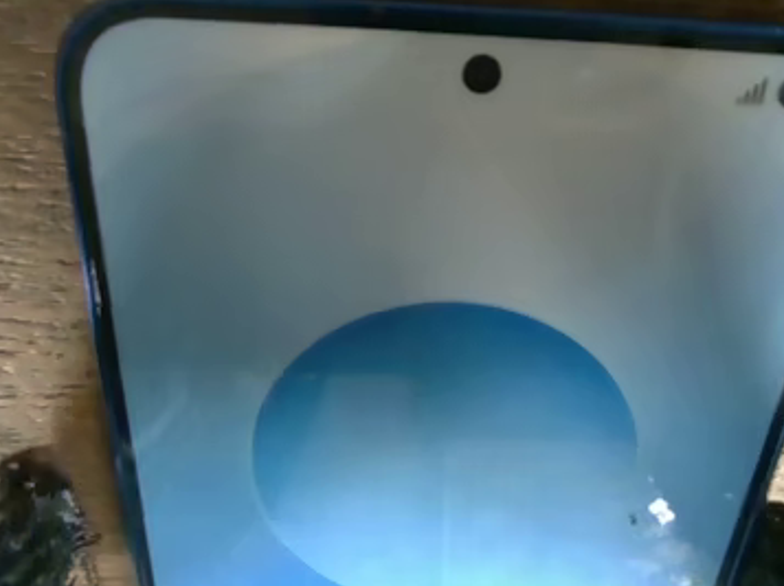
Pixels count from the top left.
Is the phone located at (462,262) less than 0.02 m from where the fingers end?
no
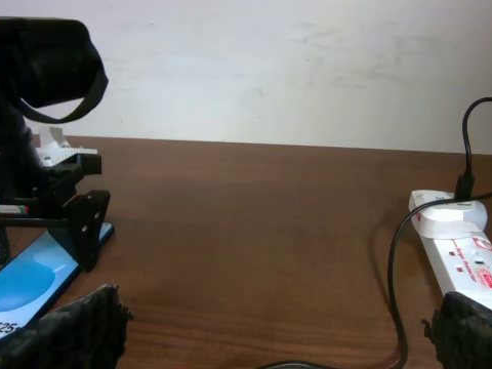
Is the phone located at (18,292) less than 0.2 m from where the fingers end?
no
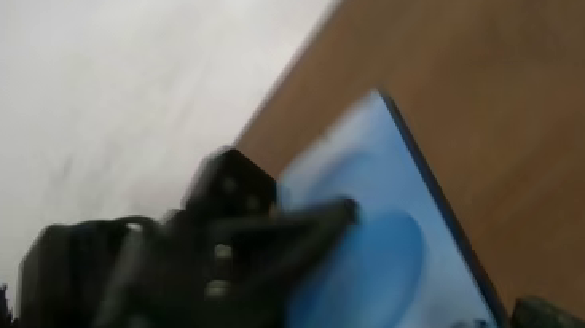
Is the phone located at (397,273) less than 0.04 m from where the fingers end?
no
